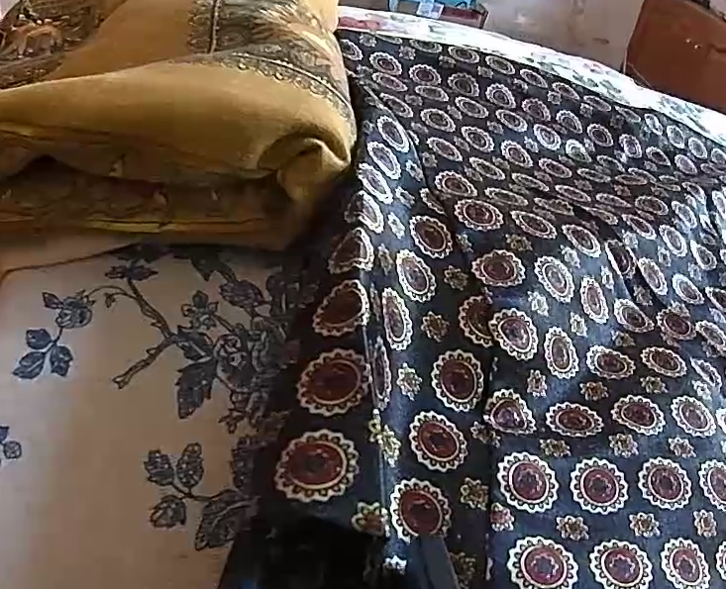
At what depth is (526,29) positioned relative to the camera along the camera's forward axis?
205.2cm

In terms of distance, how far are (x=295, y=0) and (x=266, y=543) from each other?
0.22 meters

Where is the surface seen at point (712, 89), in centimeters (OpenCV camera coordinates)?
(116.2, -73.7, 173.0)

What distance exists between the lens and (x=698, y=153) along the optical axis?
0.34 metres

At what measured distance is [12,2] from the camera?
5.565ft

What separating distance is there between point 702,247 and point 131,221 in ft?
0.82

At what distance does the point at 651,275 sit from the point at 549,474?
0.12 meters

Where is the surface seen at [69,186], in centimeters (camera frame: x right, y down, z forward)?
(-8.6, -3.5, 16.4)

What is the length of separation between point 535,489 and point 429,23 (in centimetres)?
142.9

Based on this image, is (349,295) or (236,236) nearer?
(349,295)

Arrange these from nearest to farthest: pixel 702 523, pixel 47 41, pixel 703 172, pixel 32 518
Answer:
pixel 32 518, pixel 702 523, pixel 47 41, pixel 703 172

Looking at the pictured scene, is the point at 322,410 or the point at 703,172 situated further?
the point at 703,172

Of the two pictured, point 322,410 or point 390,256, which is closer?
point 322,410

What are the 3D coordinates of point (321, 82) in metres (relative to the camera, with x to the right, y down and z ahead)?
(-0.013, -0.068, 0.185)

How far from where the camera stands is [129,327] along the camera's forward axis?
16.4cm

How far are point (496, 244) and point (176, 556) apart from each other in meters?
0.14

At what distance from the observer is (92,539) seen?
115 millimetres

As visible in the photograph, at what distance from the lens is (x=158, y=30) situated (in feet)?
0.65

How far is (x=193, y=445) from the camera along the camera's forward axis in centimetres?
13.8

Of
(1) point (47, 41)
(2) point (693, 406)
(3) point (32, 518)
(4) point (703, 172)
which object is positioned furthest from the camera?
(4) point (703, 172)

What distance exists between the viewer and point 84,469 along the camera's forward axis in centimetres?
12.8

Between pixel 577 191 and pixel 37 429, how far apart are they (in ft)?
0.74

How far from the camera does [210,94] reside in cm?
15.9
